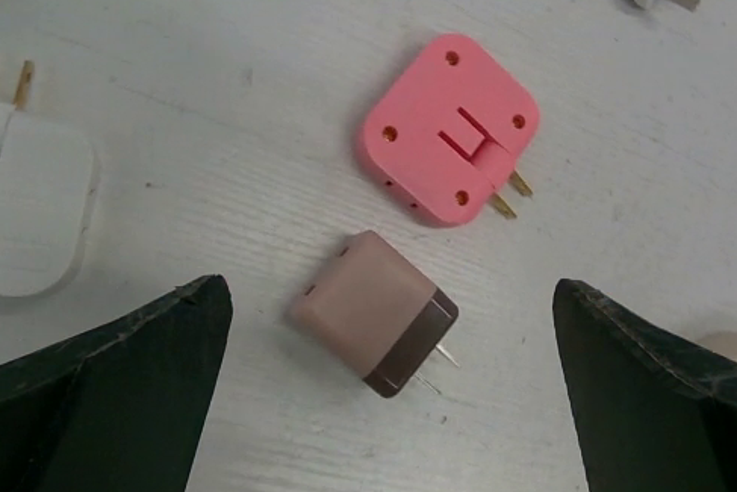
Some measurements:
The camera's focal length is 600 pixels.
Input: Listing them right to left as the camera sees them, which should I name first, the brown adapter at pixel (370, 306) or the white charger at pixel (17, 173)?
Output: the brown adapter
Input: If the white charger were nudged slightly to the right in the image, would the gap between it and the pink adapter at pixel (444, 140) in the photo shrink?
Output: yes
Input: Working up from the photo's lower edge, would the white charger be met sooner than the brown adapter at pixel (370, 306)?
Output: no
